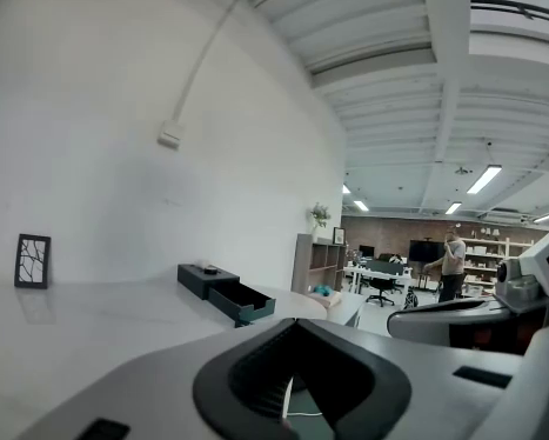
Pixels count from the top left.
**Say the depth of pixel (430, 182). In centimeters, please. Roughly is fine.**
Roughly 259 cm from the viewpoint.

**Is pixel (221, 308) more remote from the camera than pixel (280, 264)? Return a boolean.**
false

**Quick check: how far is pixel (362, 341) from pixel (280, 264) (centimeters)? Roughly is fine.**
Somewhere around 115 cm.

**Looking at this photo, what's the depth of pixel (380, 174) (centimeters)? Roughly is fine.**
Roughly 305 cm from the viewpoint.

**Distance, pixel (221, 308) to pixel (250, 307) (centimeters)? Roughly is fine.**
11 cm or so.

